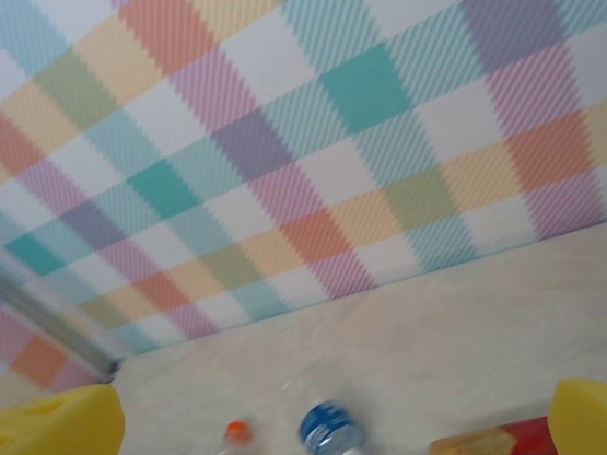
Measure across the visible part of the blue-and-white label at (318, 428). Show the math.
Physical size ≈ 6.2 cm
Edges: (302, 443), (343, 407)
Size in pixels = sqrt((343 - 302)^2 + (443 - 407)^2) = 55 px
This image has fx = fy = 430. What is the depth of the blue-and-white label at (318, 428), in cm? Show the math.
Distance from the camera = focal length * physical size / size in pixels = 430 * 6.2 / 55 = 48.5 cm
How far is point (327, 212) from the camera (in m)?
0.65
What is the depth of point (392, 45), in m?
0.49
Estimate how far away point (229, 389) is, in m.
0.71
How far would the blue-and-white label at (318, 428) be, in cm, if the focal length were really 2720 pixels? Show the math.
Distance from the camera = focal length * physical size / size in pixels = 2720 * 6.2 / 55 = 306.6 cm
